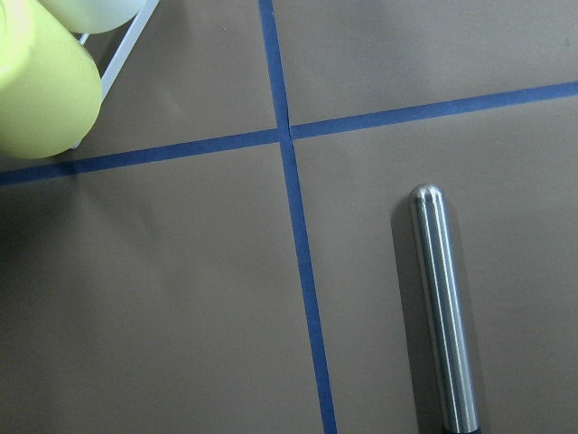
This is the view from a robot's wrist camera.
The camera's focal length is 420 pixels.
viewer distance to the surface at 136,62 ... 0.30 meters
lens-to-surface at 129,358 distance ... 0.32 meters
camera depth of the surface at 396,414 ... 0.31 meters
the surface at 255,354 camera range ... 0.31 meters
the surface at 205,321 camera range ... 0.31 meters
